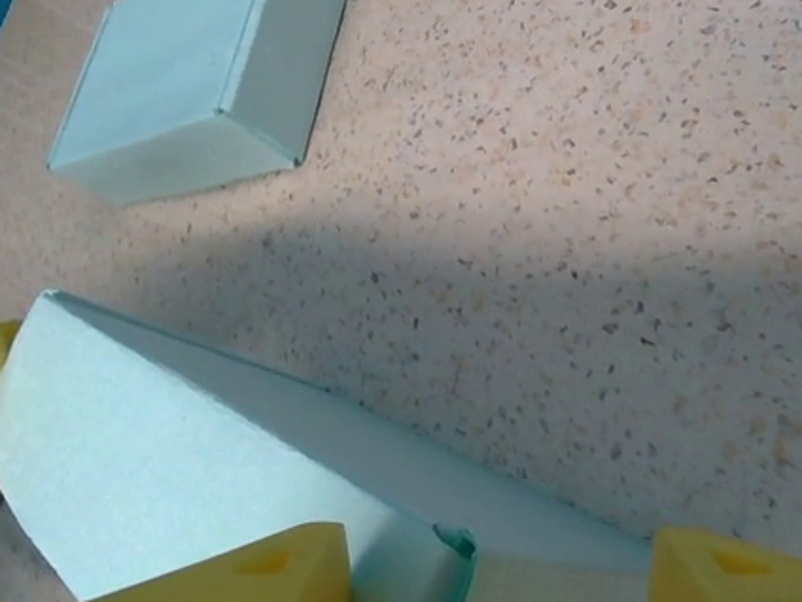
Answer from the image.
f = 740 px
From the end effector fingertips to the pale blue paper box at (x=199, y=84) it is 271mm.
